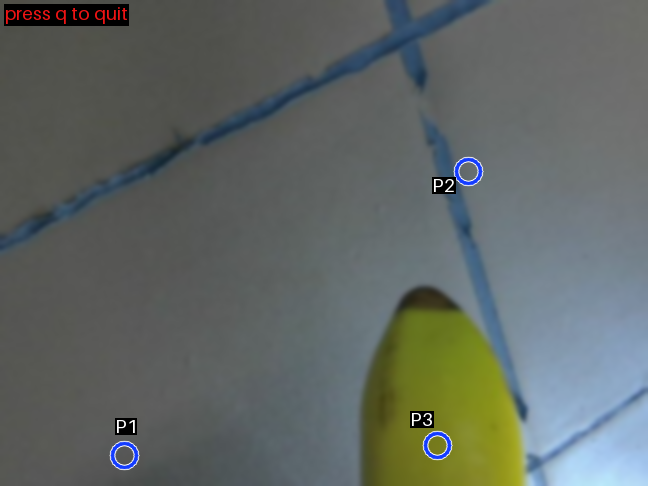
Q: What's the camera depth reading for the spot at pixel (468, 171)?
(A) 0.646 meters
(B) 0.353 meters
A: B
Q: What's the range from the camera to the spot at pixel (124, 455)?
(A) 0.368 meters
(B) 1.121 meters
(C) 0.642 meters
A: A
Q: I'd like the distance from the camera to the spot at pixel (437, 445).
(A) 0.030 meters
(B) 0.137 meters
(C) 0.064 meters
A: B
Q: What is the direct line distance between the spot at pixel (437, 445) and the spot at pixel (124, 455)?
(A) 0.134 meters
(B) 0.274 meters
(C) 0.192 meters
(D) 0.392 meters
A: B
